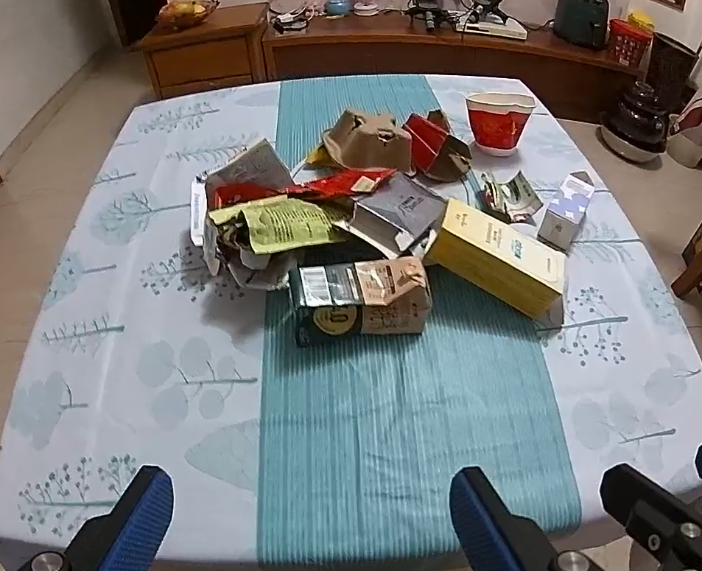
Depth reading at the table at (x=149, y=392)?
12.8 inches

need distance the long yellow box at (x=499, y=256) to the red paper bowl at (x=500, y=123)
9.3 inches

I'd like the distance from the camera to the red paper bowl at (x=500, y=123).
19.5 inches

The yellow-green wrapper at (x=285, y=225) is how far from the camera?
13.8 inches

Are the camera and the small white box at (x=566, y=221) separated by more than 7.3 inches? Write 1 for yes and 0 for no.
1

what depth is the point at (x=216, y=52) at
61.4 inches

